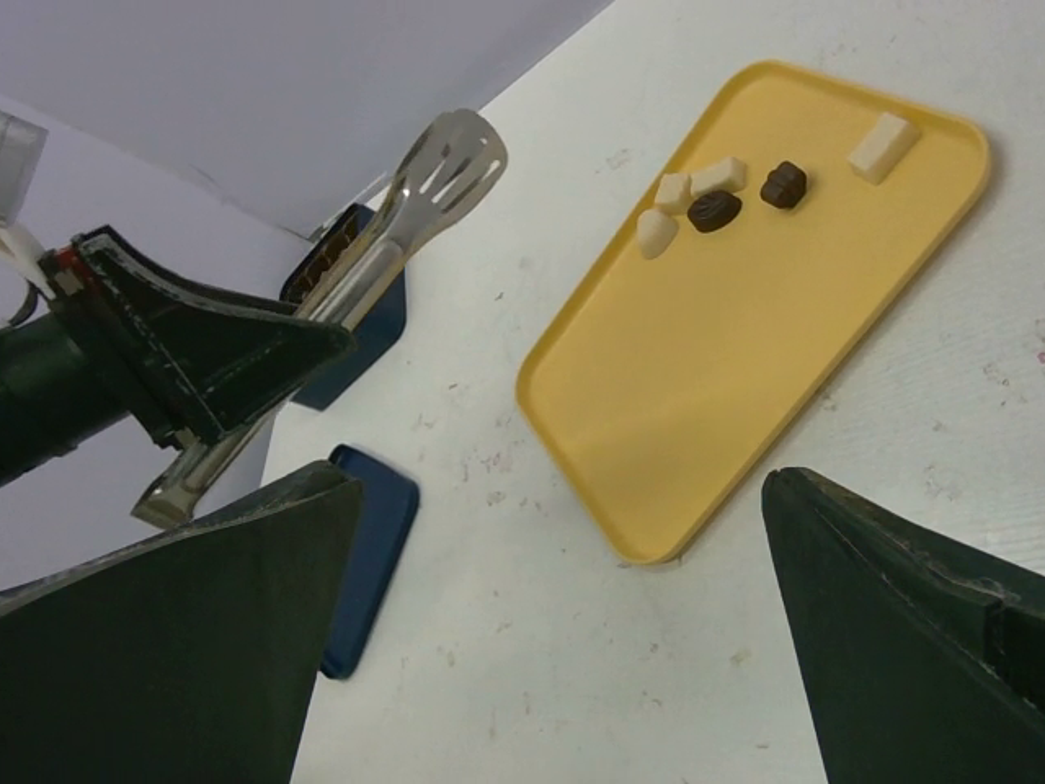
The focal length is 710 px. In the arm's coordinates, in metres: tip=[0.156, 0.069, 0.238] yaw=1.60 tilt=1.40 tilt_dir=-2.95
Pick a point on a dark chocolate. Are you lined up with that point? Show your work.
Dark chocolate: pixel (712, 211)
Going straight down, the gripper lands at: (943, 608)
Error right in the picture ~ -0.083 m
Error up in the picture ~ 0.263 m
Picture right, in the arm's axes = (cos(yaw), sin(yaw)) = (cos(1.60), sin(1.60)) = (-0.029, 1.000)
Picture up, in the arm's axes = (-sin(yaw), cos(yaw)) = (-1.000, -0.029)
Move = error right * picture right + error up * picture up = -0.083 * (-0.029, 1.000) + 0.263 * (-1.000, -0.029) = (-0.261, -0.091) m
New position = tip + move = (0.156, 0.069) + (-0.261, -0.091) = (-0.105, -0.022) m
Length of the move = sqrt((-0.261)**2 + (-0.091)**2) = 0.276 m
Lined up (within 0.02 m)? 0.276 >= 0.02, so no
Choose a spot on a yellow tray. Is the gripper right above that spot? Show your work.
Yellow tray: pixel (689, 350)
Going straight down, the gripper lands at: (943, 608)
Error right in the picture ~ -0.118 m
Error up in the picture ~ 0.176 m
Picture right, in the arm's axes = (cos(yaw), sin(yaw)) = (cos(1.60), sin(1.60)) = (-0.029, 1.000)
Picture up, in the arm's axes = (-sin(yaw), cos(yaw)) = (-1.000, -0.029)
Move = error right * picture right + error up * picture up = -0.118 * (-0.029, 1.000) + 0.176 * (-1.000, -0.029) = (-0.173, -0.123) m
New position = tip + move = (0.156, 0.069) + (-0.173, -0.123) = (-0.017, -0.054) m
Length of the move = sqrt((-0.173)**2 + (-0.123)**2) = 0.212 m
Lined up (within 0.02 m)? 0.212 >= 0.02, so no
